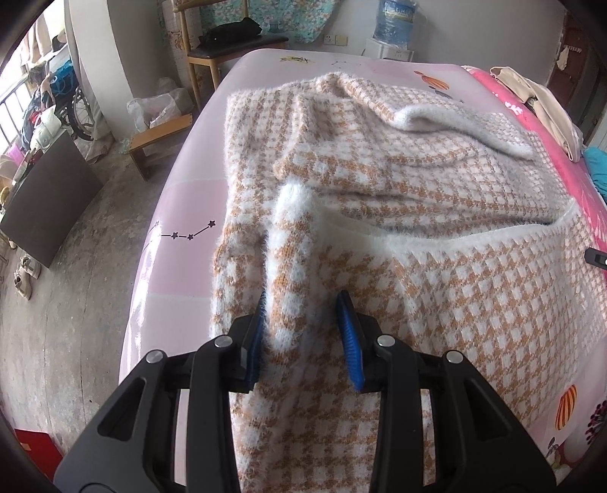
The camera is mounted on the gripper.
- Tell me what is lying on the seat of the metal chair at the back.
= The chair is wooden; a black bag-like item is on it.
- Guess how far the spot at (320, 62) is from the lens. [meters] Leave out the unit.
= 0.358
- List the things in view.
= A fuzzy checked garment, a covered table, black gripper jaws, a wooden chair, a low wooden stool, a water bottle, plastic bags, shoes and part of a bicycle or wheeled item.
- camera to the fluffy tan-and-white checked sweater near (417, 182) distance pls
[meters] Leave out the unit.
= 0.140
- Which is the more distant of the wooden chair near (227, 49) and the spot at (353, 235)?
= wooden chair near (227, 49)
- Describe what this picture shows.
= A gripper with two black jaws reaches toward a fuzzy checked garment spread on a covered table in a room with a concrete floor.
